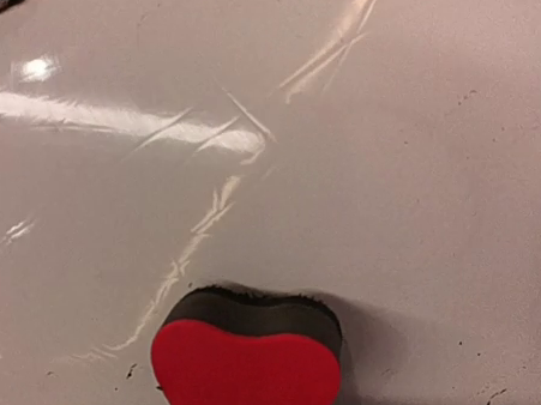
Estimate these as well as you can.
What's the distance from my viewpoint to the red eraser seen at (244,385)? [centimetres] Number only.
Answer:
7.3
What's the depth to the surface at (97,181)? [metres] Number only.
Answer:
0.093
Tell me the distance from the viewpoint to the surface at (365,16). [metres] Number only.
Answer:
0.084
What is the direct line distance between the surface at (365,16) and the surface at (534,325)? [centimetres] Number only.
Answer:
8.6
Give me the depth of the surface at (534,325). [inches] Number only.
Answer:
3.4
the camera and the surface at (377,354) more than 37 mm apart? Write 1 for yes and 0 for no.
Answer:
1
